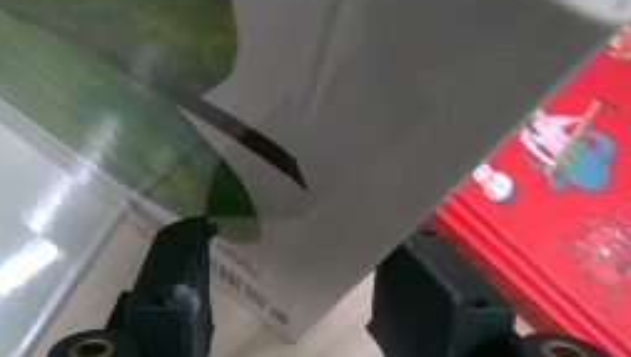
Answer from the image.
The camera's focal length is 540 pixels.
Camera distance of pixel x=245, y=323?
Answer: ~14.6 centimetres.
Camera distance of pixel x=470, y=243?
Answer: ~15.9 centimetres.
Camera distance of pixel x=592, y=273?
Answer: ~16.0 centimetres.
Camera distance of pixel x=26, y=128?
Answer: ~15.2 centimetres.
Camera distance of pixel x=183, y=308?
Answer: ~7.3 centimetres.
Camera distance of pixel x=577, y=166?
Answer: ~17.5 centimetres.
